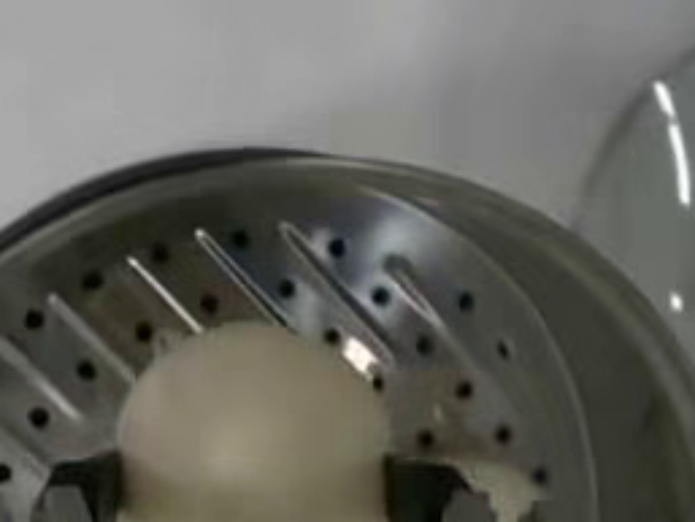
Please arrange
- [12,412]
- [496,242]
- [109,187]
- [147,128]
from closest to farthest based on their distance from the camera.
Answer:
[109,187], [12,412], [496,242], [147,128]

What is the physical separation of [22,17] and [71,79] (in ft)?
0.120

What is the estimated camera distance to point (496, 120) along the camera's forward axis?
491mm

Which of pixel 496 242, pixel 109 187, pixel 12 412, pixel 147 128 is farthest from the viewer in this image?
pixel 147 128

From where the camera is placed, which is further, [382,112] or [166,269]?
[382,112]

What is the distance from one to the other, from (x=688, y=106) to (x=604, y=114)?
0.164 ft

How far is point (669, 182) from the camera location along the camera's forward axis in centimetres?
52.6

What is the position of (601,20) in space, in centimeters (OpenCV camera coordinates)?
(13.4, -13.0, 50.5)

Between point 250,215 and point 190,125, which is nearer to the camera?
point 250,215

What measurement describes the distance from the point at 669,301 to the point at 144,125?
313 mm

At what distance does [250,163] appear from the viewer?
9.34 inches

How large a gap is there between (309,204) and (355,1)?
0.191 meters

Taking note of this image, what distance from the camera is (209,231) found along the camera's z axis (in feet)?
0.968

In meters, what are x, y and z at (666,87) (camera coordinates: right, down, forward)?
(0.172, -0.095, 0.519)

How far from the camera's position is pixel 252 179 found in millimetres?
239

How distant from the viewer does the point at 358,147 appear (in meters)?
0.466

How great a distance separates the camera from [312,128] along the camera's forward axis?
0.457m

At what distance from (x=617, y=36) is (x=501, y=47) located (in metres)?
0.069

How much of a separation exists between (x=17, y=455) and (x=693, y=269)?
40.0cm

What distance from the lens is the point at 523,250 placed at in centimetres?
31.5

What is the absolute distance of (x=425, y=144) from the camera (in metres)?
0.479

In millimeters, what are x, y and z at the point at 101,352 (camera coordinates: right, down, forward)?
(-83, 31, 289)

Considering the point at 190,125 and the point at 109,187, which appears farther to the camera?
the point at 190,125
